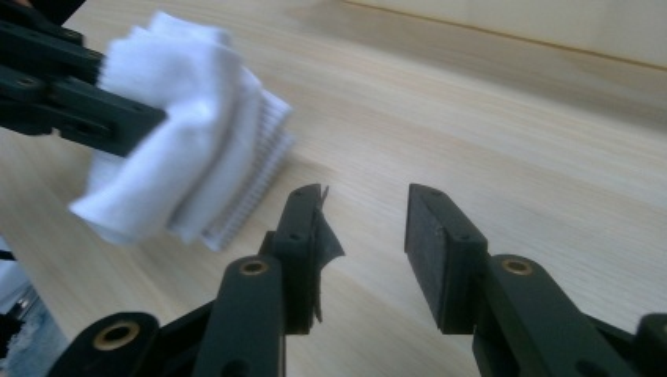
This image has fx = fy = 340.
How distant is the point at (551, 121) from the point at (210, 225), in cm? 16.5 centimeters
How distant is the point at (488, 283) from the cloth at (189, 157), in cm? 11.3 centimeters
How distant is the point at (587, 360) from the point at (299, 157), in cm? 15.5 centimeters
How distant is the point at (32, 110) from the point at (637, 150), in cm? 23.5 centimeters
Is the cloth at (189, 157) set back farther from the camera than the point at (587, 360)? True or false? True
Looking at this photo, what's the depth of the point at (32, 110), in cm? 12.9 centimeters
